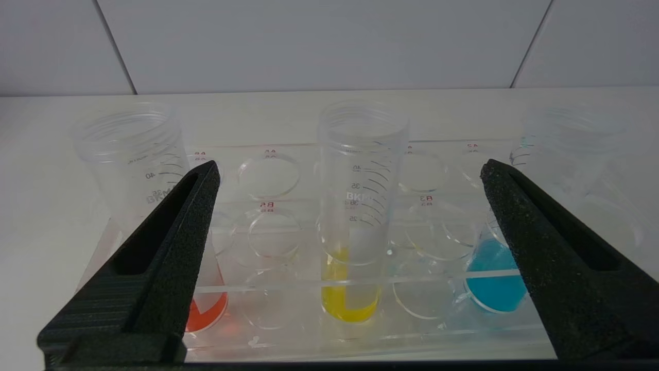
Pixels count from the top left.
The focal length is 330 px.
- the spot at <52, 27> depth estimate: 285 mm
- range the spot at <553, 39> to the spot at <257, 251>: 354 mm
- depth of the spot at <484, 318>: 196 mm
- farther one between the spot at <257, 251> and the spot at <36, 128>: the spot at <36, 128>
